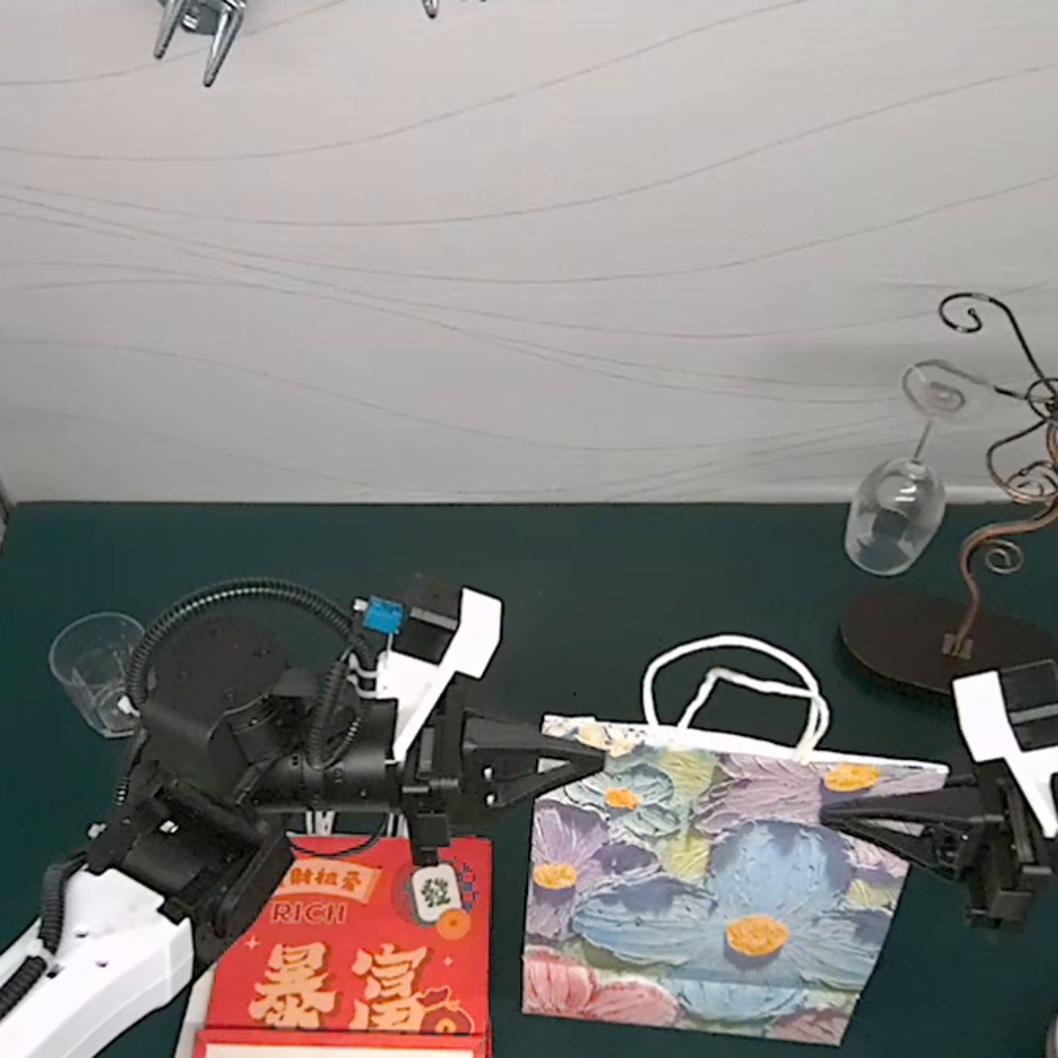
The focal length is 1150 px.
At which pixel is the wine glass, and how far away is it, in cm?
(894, 511), 96.6 cm
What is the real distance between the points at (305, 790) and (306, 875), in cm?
35.3
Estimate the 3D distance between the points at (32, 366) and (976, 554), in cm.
90.9
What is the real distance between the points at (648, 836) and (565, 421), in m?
0.606
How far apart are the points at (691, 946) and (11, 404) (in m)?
0.875
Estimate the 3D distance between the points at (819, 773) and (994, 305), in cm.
52.0
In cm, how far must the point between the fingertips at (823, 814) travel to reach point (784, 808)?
2.2
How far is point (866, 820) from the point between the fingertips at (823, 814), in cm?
2.3
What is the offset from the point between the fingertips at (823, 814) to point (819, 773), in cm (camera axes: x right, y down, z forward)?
-1.1, -2.6, -3.0
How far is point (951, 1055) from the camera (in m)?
0.867
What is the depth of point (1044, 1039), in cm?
84.2
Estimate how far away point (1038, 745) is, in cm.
53.1
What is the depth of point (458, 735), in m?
0.588
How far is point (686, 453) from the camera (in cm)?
120.0
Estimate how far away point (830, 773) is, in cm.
59.0
